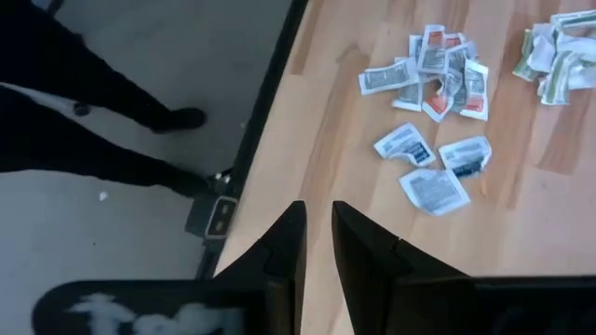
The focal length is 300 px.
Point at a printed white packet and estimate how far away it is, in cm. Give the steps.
Location: (467, 154)
Edge pixels: (445, 165), (491, 151)
Span in pixels = √((491 − 445)² + (165 − 151)²) = 48 px
Physical span ≈ 4.7 cm
Distance = focal length × physical span / span in pixels = 300 × 4.7 / 48 = 29.4 cm
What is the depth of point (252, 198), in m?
0.344
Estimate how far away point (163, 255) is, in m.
1.168
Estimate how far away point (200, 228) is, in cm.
29.4
